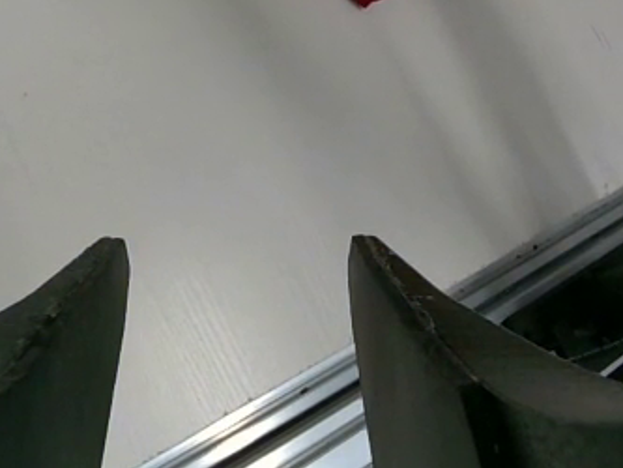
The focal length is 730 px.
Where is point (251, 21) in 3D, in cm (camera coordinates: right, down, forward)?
(-4.4, -15.6, 52.6)

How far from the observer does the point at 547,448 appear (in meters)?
0.06

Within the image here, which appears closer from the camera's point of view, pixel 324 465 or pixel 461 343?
pixel 461 343

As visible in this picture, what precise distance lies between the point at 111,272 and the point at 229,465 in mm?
346

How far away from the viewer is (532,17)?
66.6 cm

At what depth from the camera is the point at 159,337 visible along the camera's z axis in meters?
0.45

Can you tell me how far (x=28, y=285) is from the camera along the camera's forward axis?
16.40 inches

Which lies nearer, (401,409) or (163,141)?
(401,409)

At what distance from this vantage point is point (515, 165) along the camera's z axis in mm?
614

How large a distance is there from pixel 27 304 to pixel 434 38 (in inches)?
21.61

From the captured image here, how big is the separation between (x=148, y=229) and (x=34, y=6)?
164mm

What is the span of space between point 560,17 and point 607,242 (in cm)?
21.2

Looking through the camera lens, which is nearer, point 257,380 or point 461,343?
point 461,343

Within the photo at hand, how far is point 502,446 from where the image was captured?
2.69 inches

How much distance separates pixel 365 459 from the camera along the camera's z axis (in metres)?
0.49

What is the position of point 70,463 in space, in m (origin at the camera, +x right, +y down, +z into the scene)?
(-0.035, 0.033, 0.105)

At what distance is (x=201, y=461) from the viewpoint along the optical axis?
0.44 meters

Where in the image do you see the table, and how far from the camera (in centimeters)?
[55,126], 44.2 centimeters
